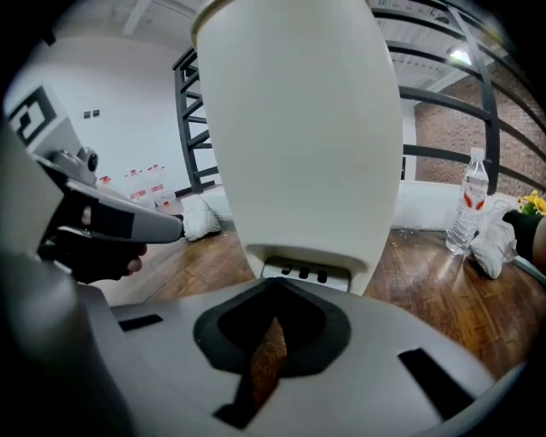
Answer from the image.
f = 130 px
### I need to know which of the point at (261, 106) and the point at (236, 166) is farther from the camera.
the point at (236, 166)

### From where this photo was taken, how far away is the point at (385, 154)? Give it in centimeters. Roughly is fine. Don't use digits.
six centimetres

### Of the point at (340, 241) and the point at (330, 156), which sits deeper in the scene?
the point at (340, 241)

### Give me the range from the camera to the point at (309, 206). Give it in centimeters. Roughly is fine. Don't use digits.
nine centimetres

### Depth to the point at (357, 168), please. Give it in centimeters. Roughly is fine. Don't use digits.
seven centimetres

